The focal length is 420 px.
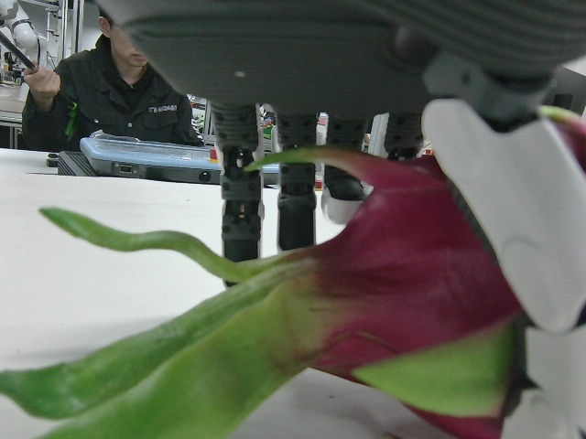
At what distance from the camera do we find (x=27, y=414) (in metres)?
0.135

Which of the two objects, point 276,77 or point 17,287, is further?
point 17,287

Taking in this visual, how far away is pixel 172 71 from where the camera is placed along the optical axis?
0.090m

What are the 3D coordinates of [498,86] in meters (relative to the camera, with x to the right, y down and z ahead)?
(0.032, -0.021, 0.066)

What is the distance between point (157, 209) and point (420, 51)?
0.364 m

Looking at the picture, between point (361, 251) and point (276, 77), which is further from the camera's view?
point (361, 251)

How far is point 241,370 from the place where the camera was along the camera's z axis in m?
0.108

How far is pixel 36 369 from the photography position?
0.135 m

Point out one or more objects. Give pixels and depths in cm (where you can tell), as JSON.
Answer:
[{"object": "fruit", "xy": [412, 283], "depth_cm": 11.6}, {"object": "person", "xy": [101, 82]}]

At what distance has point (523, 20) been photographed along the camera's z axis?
2.39 inches

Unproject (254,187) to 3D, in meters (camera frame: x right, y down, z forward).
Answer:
(-0.014, -0.010, 0.145)

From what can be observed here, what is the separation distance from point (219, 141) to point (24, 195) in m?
0.330

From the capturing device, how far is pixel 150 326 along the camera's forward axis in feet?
0.669

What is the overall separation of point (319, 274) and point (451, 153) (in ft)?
0.188

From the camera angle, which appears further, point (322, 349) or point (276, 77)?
point (322, 349)

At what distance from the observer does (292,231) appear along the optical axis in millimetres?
163

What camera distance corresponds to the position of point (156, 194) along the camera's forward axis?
465 mm
